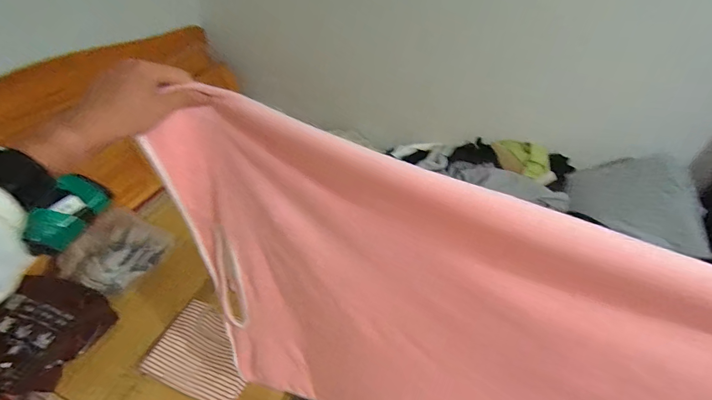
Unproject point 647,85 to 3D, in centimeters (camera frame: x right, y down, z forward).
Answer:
(111.4, -43.5, 138.5)

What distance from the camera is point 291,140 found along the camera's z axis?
0.457 m

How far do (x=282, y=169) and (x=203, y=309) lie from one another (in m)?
0.856

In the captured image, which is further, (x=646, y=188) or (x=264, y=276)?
(x=646, y=188)

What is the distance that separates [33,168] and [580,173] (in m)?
1.543

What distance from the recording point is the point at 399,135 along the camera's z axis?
1.983 metres

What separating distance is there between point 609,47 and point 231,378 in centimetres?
179.8

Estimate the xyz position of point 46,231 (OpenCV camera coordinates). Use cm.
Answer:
(-25.8, 2.6, 30.2)

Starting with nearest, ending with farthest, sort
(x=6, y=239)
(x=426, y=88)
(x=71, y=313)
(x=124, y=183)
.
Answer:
1. (x=6, y=239)
2. (x=71, y=313)
3. (x=124, y=183)
4. (x=426, y=88)

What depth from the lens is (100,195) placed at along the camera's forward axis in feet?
1.095

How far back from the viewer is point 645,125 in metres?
1.430

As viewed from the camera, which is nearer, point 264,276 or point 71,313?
point 264,276

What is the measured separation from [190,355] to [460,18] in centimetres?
169.7

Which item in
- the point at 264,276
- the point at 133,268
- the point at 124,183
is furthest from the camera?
the point at 124,183

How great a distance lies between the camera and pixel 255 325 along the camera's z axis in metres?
0.726

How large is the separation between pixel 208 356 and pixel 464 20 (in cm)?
168.1

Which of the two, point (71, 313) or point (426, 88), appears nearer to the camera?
point (71, 313)

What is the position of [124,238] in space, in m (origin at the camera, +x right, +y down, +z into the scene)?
(-0.776, 0.129, 1.216)

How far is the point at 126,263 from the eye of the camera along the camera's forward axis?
1.178 m

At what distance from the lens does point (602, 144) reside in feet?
5.177

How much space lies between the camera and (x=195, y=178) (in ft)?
1.686

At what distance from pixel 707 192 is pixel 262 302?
1536mm

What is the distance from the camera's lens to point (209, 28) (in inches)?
69.66
